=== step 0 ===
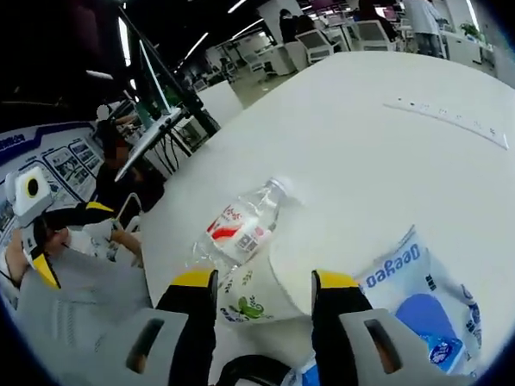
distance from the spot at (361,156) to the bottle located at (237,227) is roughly 19.7 centimetres
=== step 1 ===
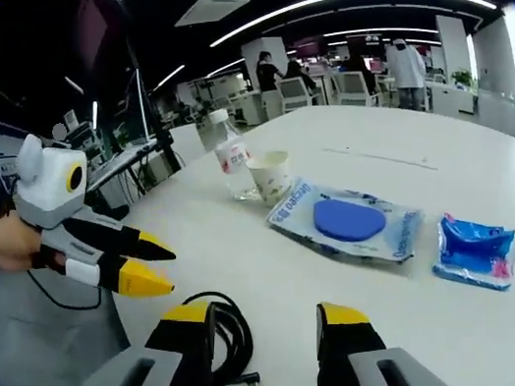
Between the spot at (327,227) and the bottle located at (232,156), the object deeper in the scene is the bottle located at (232,156).
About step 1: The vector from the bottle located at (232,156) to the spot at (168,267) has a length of 21.8 centimetres.
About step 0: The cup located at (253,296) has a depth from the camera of 11.9 centimetres.
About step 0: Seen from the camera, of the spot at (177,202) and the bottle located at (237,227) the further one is the spot at (177,202).
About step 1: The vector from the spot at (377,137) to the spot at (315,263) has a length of 46.1 centimetres.
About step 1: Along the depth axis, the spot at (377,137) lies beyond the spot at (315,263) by 27.4 centimetres.
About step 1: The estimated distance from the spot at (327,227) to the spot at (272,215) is 9.0 centimetres.
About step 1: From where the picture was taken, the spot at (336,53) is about 359.1 centimetres away.
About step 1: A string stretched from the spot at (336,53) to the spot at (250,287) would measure 498.8 centimetres.
